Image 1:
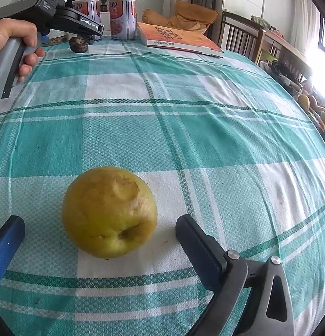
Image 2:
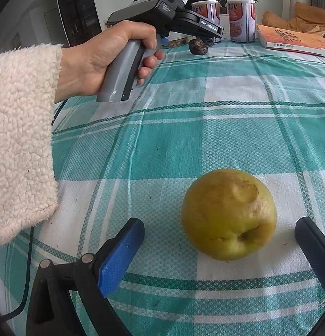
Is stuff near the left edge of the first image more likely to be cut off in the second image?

no

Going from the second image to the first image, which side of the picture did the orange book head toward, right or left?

left

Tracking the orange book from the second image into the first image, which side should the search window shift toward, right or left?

left

